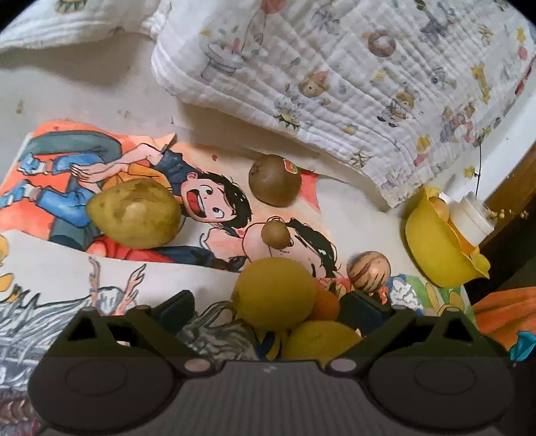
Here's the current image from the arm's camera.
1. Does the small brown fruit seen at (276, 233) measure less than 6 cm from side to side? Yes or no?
Yes
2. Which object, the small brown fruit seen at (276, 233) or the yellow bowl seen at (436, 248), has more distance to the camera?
The yellow bowl
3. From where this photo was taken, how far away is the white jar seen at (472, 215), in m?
Around 0.307 m
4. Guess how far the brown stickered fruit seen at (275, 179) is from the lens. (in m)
Around 0.263 m
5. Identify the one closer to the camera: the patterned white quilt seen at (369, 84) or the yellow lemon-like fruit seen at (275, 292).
The yellow lemon-like fruit
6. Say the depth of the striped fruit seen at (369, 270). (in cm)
Around 25.2 cm
